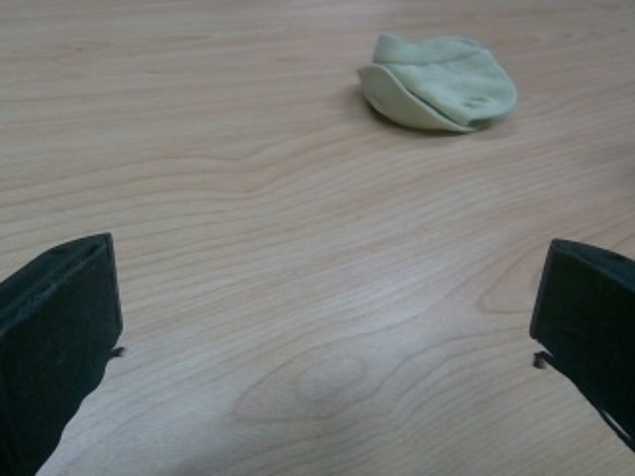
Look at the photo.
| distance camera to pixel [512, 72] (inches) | 13.5 |
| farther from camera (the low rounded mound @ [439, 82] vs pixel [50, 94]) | low rounded mound @ [439, 82] |
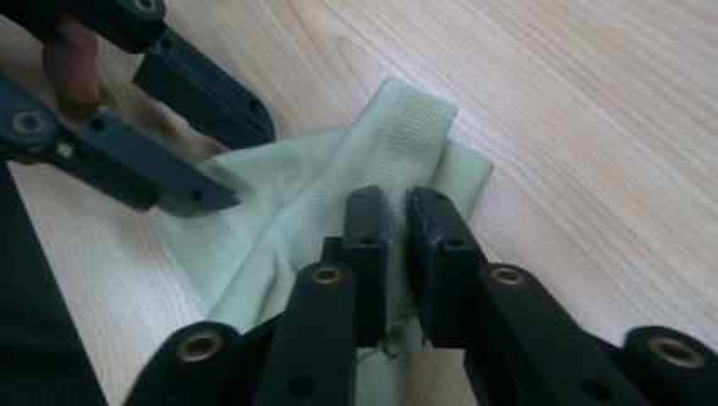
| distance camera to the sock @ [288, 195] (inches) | 3.9 |
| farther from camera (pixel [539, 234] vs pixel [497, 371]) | pixel [539, 234] |
